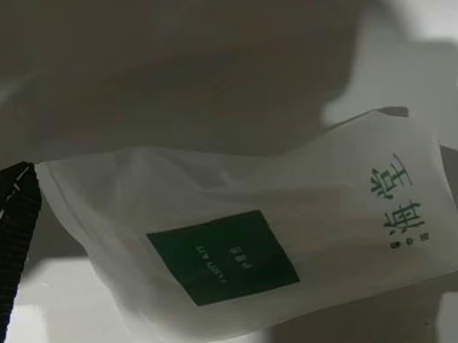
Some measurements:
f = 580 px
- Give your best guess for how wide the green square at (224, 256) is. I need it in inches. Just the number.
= 1.0
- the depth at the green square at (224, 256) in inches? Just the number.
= 5.2
